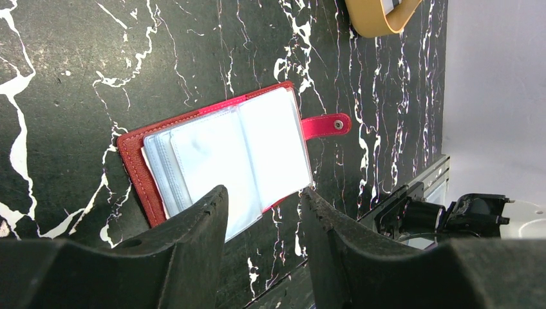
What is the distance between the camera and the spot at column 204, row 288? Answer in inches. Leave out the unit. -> 3.7
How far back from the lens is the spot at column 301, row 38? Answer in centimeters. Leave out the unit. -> 26.7
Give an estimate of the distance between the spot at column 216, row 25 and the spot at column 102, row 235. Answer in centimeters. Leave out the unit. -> 15.9
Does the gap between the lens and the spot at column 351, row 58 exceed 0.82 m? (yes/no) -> no
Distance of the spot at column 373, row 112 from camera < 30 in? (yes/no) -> yes
